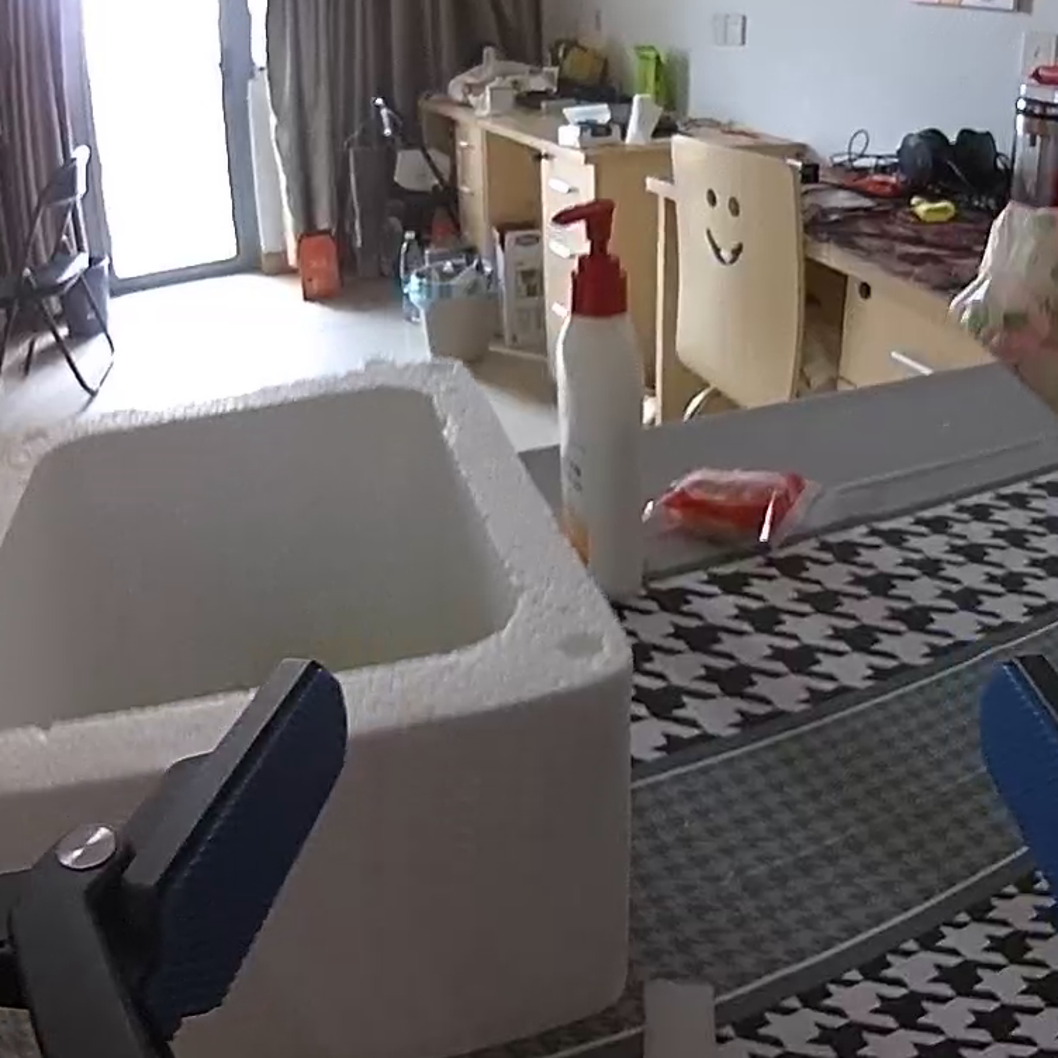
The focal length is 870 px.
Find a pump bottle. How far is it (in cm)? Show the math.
Location: (600, 417)
Edge pixels: (557, 400), (642, 396)
Size in the image = sqrt((642 - 557)**2 + (400 - 396)**2) = 85 px
Actual size ~ 4.0 cm
Depth = focal length * actual size / size in the image = 870 * 4.0 / 85 = 40.9 cm
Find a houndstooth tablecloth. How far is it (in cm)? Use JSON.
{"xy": [853, 642], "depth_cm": 41.4}
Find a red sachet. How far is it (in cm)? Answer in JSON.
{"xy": [733, 501], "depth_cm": 49.2}
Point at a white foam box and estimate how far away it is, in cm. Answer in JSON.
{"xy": [262, 557], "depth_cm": 28.4}
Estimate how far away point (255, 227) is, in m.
3.466
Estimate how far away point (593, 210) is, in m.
0.377
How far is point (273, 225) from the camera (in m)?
3.476
